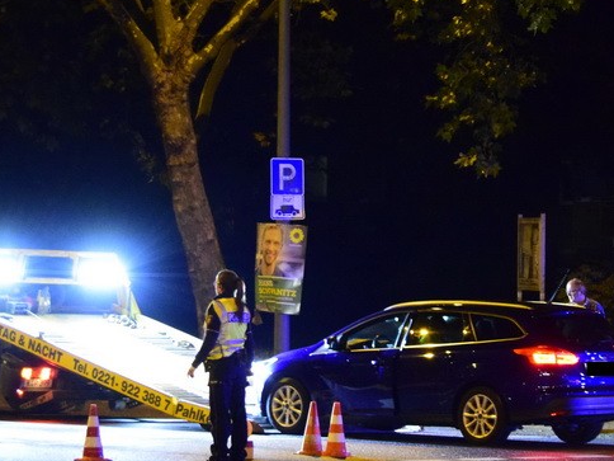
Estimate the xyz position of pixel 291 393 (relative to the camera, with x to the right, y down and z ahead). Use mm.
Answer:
(-175, 1795, 22052)

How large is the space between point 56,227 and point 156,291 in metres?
2.52

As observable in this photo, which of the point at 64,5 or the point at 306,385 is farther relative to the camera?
the point at 64,5

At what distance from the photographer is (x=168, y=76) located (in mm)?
28749

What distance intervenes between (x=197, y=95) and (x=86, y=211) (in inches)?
184

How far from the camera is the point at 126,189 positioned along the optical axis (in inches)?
1654

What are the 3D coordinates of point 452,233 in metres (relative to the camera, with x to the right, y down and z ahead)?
(3.17, 0.06, 43.69)

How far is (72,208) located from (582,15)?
1126cm

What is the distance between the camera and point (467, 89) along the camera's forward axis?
2958 cm

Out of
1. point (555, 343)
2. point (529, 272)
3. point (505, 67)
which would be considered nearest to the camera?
point (555, 343)

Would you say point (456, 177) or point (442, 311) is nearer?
point (442, 311)

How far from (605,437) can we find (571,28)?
19077mm

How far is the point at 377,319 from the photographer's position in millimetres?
21533

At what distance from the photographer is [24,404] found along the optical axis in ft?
80.7

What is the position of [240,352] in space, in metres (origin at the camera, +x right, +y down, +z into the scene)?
(-0.60, 1.10, 18.02)

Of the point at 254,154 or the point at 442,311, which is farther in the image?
the point at 254,154

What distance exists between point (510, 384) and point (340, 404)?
1.84 metres

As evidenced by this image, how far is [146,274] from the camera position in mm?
41847

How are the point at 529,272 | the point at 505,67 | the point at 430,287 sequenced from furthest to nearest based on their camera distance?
the point at 430,287 → the point at 505,67 → the point at 529,272

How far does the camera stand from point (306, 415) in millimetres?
21921

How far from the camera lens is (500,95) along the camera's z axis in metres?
29.7

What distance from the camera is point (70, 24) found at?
36438 millimetres

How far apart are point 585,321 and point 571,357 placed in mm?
555
